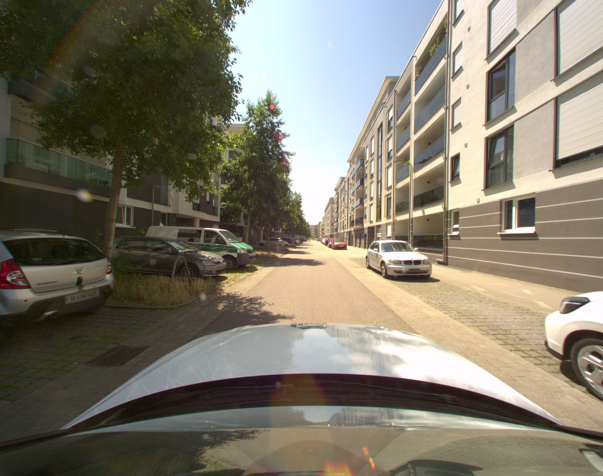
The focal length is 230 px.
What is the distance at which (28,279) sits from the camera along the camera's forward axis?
313 cm

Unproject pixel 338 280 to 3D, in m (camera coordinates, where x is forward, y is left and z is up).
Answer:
(8.07, -1.17, -1.53)

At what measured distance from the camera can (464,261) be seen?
11.1 m

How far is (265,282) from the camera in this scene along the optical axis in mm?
7737

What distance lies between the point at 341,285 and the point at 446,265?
8398 millimetres

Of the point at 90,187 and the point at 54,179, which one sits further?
the point at 90,187

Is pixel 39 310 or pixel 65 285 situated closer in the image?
pixel 39 310

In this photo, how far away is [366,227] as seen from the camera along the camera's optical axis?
103 feet

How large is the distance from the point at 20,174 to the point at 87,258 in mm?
7613

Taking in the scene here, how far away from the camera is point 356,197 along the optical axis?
36.4 m

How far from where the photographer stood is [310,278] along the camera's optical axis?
8.57 meters

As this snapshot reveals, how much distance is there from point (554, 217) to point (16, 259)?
12272 millimetres

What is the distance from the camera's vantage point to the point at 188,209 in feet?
59.6

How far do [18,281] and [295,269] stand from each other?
28.0 feet

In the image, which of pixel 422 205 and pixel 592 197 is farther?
pixel 422 205

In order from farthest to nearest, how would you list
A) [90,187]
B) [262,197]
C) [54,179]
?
[262,197]
[90,187]
[54,179]

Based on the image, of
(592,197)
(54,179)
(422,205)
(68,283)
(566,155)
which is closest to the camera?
(68,283)

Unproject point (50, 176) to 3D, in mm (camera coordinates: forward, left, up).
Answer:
(8639, 9771, 2280)

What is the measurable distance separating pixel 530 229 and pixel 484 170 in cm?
330

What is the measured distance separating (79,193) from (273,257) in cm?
1119

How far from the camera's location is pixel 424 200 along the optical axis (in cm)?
1676

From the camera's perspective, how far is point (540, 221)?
739cm

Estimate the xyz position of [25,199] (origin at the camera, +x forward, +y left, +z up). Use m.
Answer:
(8.29, 10.27, 1.34)
